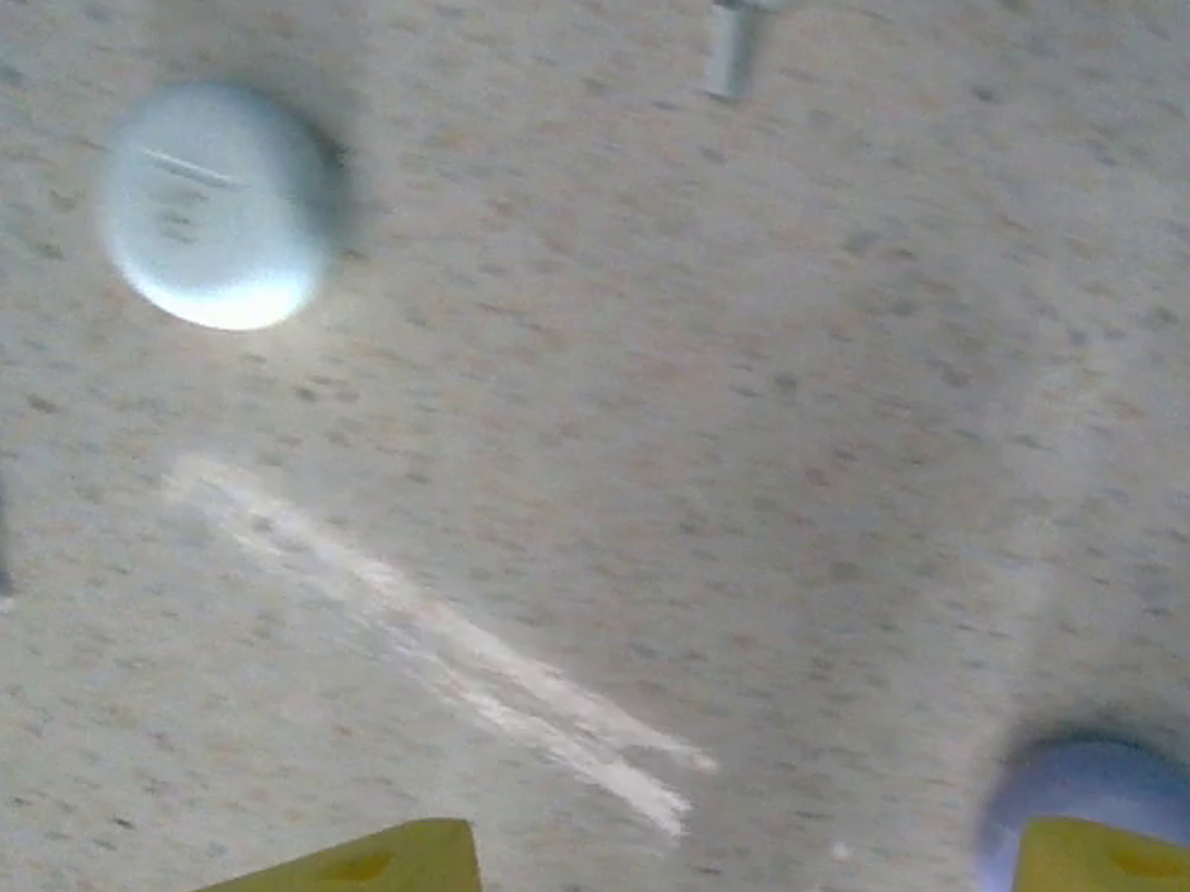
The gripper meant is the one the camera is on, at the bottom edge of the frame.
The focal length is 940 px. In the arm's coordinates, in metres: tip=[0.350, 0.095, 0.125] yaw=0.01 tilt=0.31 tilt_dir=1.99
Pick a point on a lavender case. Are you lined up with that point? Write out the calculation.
Lavender case: pixel (1090, 799)
Going straight down, the gripper lands at: (809, 580)
Offset right in the picture ≈ 0.057 m
Offset up in the picture ≈ -0.040 m
Picture right, in the arm's axes = (cos(yaw), sin(yaw)) = (cos(0.01), sin(0.01)) = (1.000, 0.010)
Picture up, in the arm's axes = (-sin(yaw), cos(yaw)) = (-0.010, 1.000)
Move = offset right × picture right + offset up × picture up = 0.057 × (1.000, 0.010) + (-0.040) × (-0.010, 1.000) = (0.057, -0.039) m
Target = tip + move = (0.350, 0.095) + (0.057, -0.039) = (0.407, 0.056) m
Distance to move = √(0.057² + (-0.039)²) = 0.069 m
Lined up (within 0.02 m)? 0.069 ≥ 0.02, so no
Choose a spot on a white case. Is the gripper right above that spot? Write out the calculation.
White case: pixel (215, 205)
Going straight down, the gripper lands at: (809, 580)
Offset right in the picture ≈ -0.118 m
Offset up in the picture ≈ 0.080 m
Picture right, in the arm's axes = (cos(yaw), sin(yaw)) = (cos(0.01), sin(0.01)) = (1.000, 0.010)
Picture up, in the arm's axes = (-sin(yaw), cos(yaw)) = (-0.010, 1.000)
Move = offset right × picture right + offset up × picture up = -0.118 × (1.000, 0.010) + 0.080 × (-0.010, 1.000) = (-0.119, 0.079) m
Target = tip + move = (0.350, 0.095) + (-0.119, 0.079) = (0.231, 0.174) m
Distance to move = √((-0.119)² + 0.079²) = 0.143 m
Lined up (within 0.02 m)? 0.143 ≥ 0.02, so no
